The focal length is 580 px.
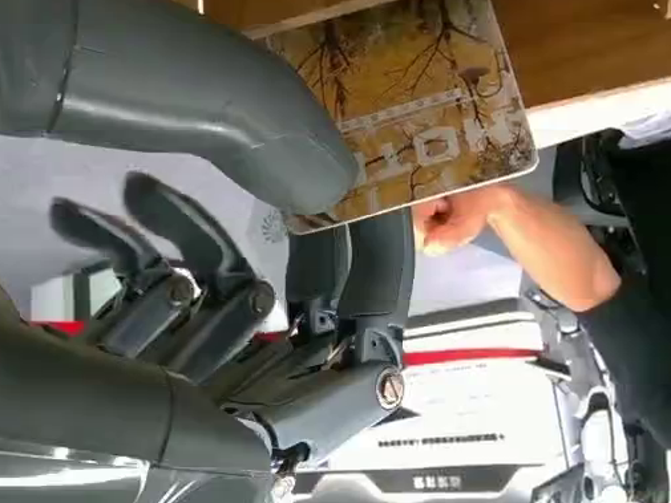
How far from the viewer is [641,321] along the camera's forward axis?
68.7cm

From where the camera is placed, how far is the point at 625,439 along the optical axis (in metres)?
1.817

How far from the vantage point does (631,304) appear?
2.265 ft

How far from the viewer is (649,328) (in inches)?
27.00

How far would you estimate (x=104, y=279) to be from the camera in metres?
3.339
